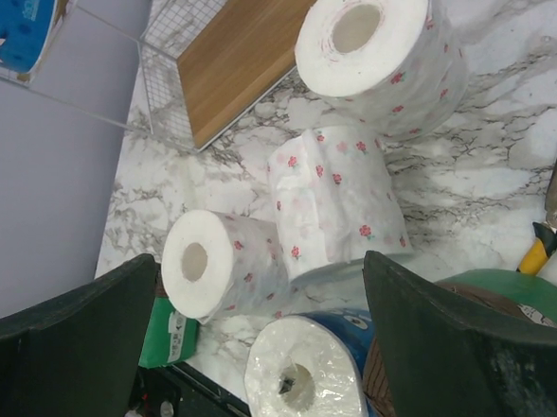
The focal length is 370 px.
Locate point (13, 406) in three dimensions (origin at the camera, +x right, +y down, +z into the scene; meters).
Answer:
(-0.048, 0.036, 0.066)

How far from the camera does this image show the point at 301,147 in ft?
1.020

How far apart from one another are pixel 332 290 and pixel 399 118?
0.186 m

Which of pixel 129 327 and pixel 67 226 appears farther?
pixel 67 226

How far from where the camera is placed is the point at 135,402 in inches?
22.20

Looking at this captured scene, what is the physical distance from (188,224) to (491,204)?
0.913 ft

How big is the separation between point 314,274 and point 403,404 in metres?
0.203

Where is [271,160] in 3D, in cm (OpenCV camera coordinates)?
(-0.7, -4.4, 33.8)

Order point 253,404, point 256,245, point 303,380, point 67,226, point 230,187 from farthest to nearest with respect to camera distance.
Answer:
point 67,226 > point 230,187 > point 256,245 > point 253,404 > point 303,380

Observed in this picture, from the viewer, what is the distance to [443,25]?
0.271 m

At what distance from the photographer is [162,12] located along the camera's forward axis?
725 mm

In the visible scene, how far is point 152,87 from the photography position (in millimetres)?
702

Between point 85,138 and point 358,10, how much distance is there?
64.6 cm

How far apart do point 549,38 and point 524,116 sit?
6.5 centimetres

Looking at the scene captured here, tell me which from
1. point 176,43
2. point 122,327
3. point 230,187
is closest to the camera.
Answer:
point 122,327

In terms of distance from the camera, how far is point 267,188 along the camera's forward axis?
47.4 cm

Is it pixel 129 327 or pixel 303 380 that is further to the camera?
pixel 303 380

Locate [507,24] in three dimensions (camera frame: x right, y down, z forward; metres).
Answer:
(0.199, -0.161, 0.324)

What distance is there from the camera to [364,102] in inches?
11.39

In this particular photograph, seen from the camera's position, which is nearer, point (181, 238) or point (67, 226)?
point (181, 238)

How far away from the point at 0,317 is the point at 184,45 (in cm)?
60.0

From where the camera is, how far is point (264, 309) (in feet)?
1.303

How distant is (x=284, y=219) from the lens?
0.319 metres
